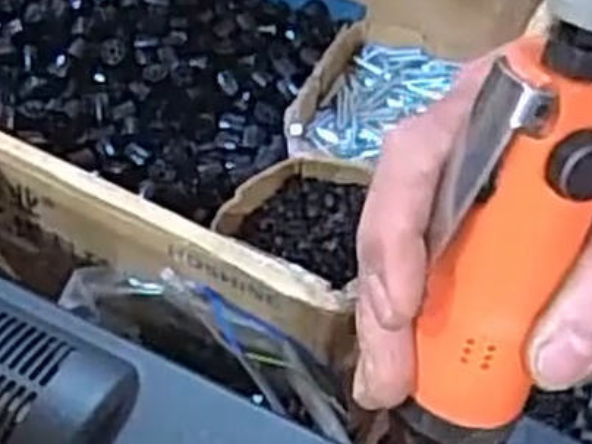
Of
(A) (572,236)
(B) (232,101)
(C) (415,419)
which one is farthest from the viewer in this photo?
(B) (232,101)

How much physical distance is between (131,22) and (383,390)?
24.80 inches

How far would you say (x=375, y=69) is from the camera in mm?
912

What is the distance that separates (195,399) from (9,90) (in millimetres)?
416

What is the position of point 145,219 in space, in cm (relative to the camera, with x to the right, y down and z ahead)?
(-9.2, -0.2, 66.2)

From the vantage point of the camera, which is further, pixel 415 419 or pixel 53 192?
pixel 53 192

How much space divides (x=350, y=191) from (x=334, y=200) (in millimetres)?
15

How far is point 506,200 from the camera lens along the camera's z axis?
303mm

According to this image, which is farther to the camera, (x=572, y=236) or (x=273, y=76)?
(x=273, y=76)

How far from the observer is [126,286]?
26.80 inches

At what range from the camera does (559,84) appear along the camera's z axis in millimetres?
287

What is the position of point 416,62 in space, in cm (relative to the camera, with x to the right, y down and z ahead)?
(9.9, -13.1, 89.9)

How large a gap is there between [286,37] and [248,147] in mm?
122

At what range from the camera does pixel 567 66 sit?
0.951 feet

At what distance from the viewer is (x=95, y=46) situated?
87.9cm

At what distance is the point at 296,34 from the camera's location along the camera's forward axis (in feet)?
3.04

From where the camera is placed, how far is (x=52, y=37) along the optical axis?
868 millimetres

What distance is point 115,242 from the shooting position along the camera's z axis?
0.68 m

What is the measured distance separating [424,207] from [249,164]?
52.9 cm

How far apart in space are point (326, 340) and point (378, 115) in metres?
0.30

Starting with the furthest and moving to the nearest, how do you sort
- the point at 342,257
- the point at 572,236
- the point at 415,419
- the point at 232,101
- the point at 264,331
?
the point at 232,101 > the point at 342,257 > the point at 264,331 > the point at 415,419 > the point at 572,236

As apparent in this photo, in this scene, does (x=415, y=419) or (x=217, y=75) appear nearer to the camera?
(x=415, y=419)

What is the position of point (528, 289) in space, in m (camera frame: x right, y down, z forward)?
(0.065, 0.019, 0.316)
